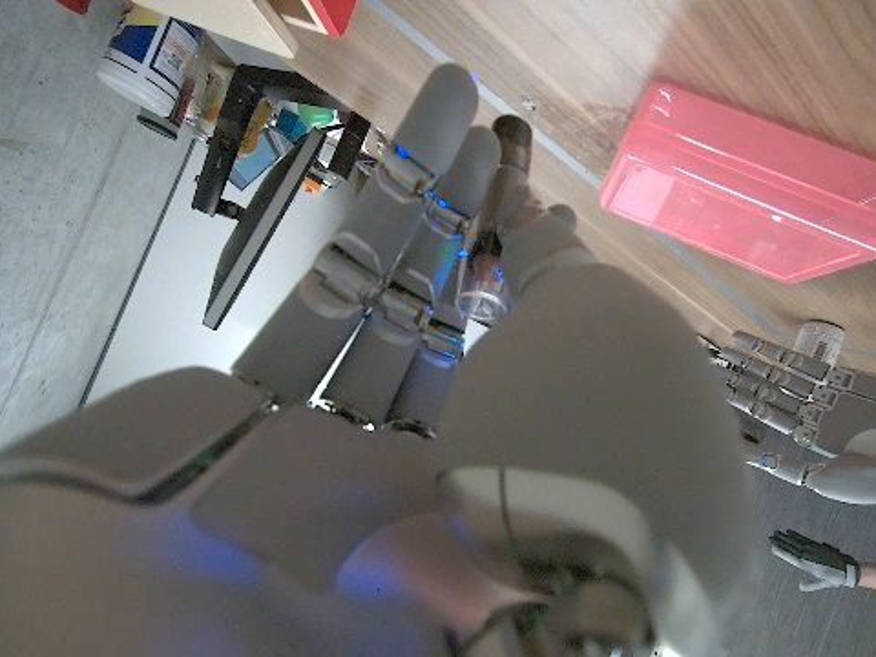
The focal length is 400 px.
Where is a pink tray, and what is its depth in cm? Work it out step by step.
Pixel: (791, 207)
Edge pixels: (733, 261), (783, 128)
Span in pixels = sqrt((783 - 733)**2 + (261 - 128)**2) = 142 px
Physical span ~ 11.2 cm
Depth = focal length * physical span / span in pixels = 400 * 11.2 / 142 = 31.5 cm
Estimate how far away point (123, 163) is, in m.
1.30
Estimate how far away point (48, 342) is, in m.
1.31
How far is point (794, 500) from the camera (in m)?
1.77
